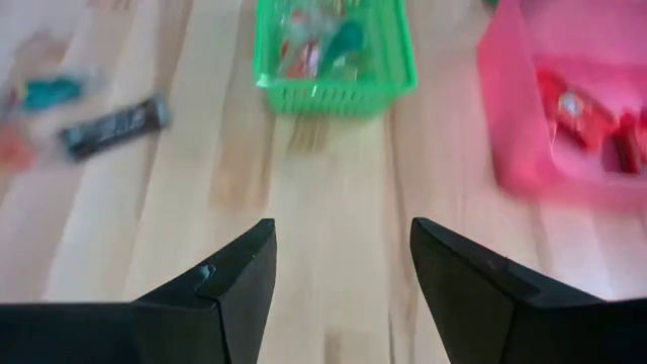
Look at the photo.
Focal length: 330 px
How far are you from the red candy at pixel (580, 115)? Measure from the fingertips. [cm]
28.6

